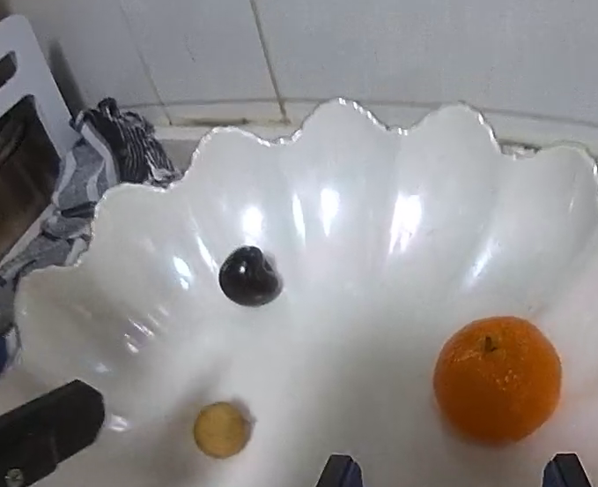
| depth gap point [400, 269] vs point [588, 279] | 2.6 inches |
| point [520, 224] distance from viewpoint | 8.8 inches |
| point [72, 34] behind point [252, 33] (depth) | 3.0 inches |
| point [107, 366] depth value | 9.7 inches |
